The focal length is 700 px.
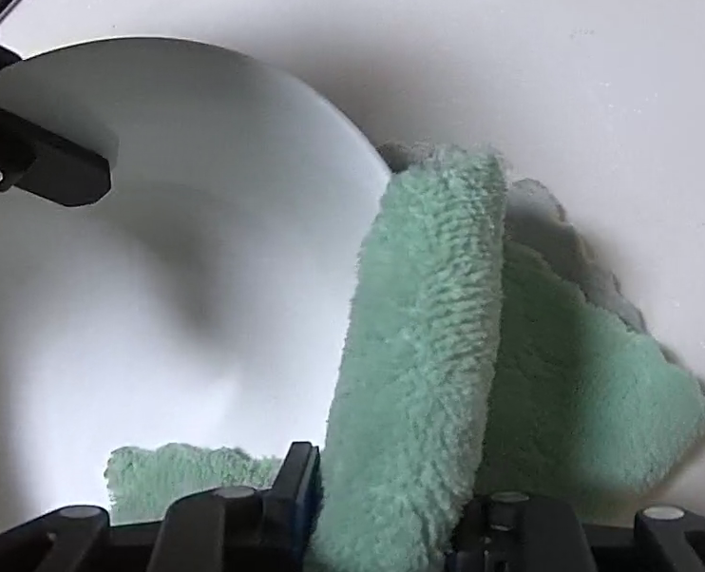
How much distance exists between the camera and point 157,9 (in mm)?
255

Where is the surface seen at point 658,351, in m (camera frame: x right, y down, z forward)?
(0.083, 0.018, 0.181)

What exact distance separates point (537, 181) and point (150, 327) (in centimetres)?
12.3

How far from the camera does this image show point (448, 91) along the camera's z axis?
0.23 metres

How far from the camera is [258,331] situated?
17.6 cm

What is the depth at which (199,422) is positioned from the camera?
178 millimetres

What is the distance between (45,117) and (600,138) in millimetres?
167

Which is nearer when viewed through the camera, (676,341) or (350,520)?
(350,520)

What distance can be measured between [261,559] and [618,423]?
0.11 metres

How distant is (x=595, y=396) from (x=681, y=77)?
0.415ft

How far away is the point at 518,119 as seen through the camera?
0.735 feet

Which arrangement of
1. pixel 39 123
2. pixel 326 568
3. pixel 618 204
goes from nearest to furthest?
pixel 326 568 < pixel 39 123 < pixel 618 204

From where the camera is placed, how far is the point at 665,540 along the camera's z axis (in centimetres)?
7.7

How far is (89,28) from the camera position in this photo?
0.839ft

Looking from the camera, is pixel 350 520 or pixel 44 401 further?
pixel 44 401

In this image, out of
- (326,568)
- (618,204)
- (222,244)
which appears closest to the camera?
(326,568)

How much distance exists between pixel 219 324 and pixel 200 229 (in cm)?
2.5

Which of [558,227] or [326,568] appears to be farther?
[558,227]

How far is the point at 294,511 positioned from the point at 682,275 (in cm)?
15.3

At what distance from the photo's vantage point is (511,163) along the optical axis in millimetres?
218

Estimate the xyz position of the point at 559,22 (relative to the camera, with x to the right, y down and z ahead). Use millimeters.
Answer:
(75, -96, 239)

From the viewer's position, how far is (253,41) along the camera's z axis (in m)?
0.24

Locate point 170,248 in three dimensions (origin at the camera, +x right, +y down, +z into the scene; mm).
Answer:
(-45, -9, 174)
